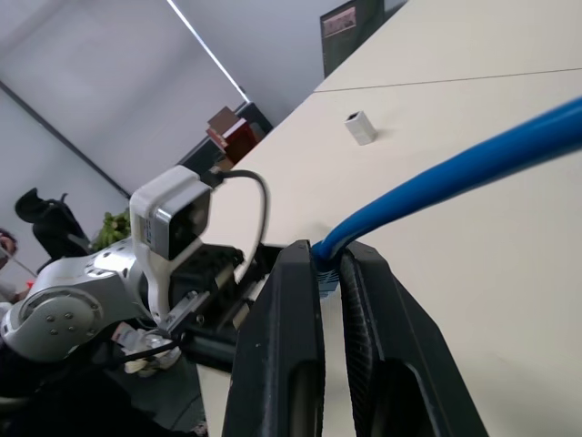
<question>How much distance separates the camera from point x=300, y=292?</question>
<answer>7.0 centimeters.</answer>
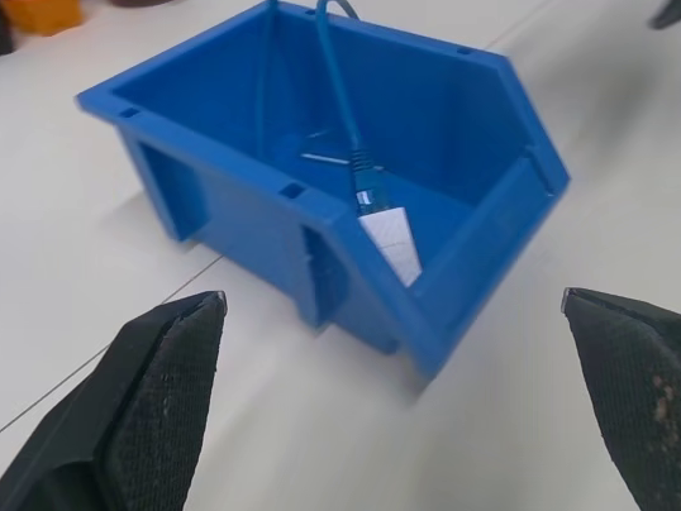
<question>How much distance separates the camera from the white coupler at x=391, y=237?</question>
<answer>21.6 centimeters.</answer>
